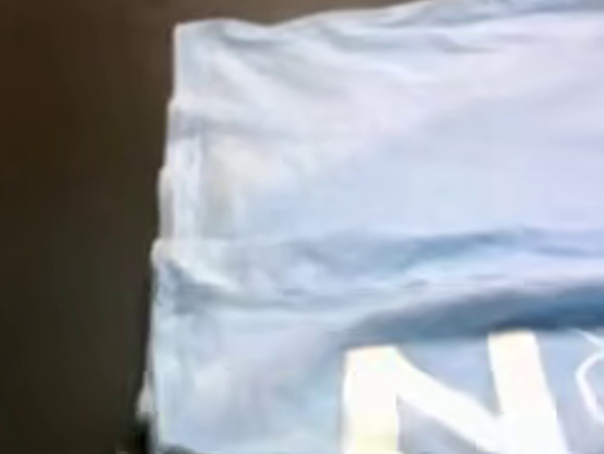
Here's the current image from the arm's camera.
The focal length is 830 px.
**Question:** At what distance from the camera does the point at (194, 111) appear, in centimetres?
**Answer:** approx. 41.6 centimetres

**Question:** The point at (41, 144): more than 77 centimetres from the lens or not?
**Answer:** no

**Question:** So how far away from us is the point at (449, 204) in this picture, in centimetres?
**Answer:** approx. 34.0 centimetres

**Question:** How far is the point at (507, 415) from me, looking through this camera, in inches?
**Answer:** approx. 10.9 inches

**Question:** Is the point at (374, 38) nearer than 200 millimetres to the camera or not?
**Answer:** no

